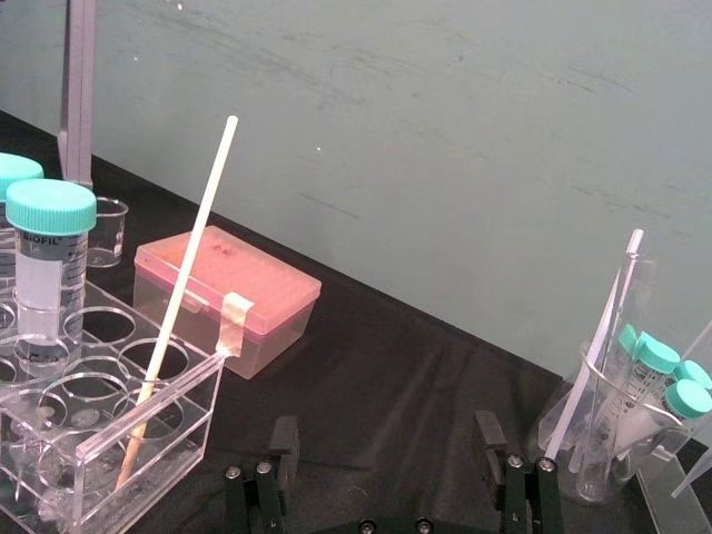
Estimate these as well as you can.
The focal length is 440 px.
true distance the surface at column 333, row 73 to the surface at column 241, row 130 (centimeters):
20.2
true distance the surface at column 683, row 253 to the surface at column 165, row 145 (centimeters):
91.0
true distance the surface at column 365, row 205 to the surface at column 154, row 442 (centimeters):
60.5
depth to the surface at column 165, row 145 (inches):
33.8
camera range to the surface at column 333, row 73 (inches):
27.9
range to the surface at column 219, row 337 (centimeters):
30.4
